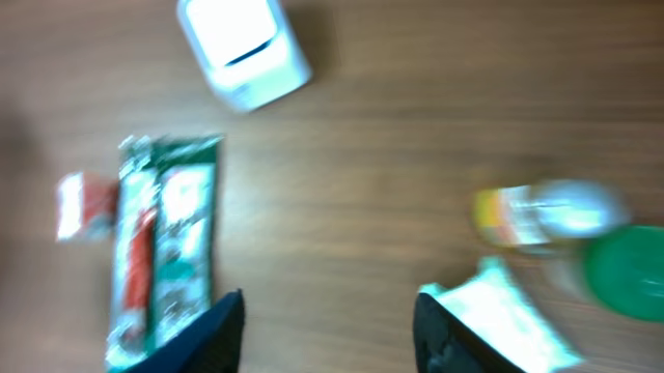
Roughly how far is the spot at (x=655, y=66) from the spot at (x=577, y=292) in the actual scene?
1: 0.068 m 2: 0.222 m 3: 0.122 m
2
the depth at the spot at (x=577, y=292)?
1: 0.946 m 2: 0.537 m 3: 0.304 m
3
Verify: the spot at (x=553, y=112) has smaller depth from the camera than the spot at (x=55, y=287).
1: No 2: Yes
2
